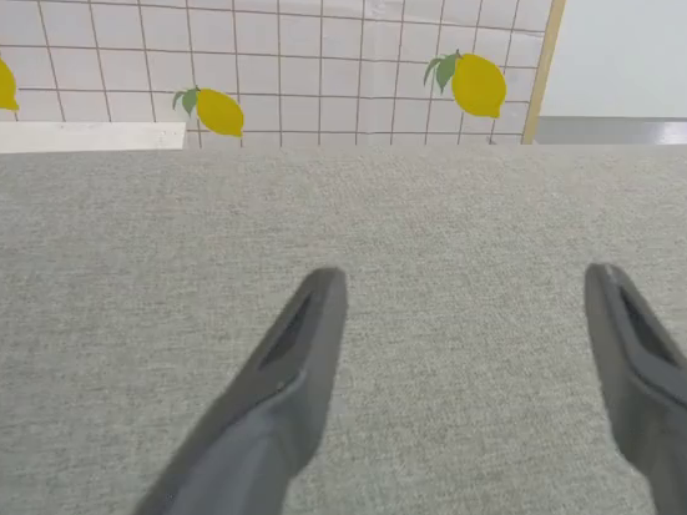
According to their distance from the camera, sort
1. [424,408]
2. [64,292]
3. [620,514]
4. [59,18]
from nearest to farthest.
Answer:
1. [620,514]
2. [424,408]
3. [64,292]
4. [59,18]

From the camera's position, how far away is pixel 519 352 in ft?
0.602

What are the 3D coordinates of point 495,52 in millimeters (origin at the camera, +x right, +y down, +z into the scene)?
(201, -274, 791)

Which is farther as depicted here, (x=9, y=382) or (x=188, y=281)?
(x=188, y=281)

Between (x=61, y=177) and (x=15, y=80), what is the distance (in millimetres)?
565

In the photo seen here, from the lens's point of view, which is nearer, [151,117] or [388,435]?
[388,435]

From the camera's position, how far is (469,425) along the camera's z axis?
161mm

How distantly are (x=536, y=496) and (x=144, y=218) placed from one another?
0.169 m

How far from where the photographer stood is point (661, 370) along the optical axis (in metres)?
0.093

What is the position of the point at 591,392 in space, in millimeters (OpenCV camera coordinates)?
(71, 39, 170)

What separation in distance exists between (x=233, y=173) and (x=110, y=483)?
15.2cm

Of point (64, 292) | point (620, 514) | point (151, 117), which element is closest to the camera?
point (620, 514)

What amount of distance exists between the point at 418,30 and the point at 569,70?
39.4 cm

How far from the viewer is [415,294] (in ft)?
0.674

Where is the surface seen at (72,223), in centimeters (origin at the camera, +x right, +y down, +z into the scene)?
(-9.6, -1.2, 23.6)

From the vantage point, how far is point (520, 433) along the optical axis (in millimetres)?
159

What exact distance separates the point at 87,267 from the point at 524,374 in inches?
5.64

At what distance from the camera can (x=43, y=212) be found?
24.2 cm

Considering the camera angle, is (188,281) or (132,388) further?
(188,281)

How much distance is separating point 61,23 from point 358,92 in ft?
1.118

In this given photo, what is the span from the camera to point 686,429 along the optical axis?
88 mm

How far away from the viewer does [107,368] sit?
17.5 centimetres

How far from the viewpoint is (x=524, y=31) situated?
2.553 feet
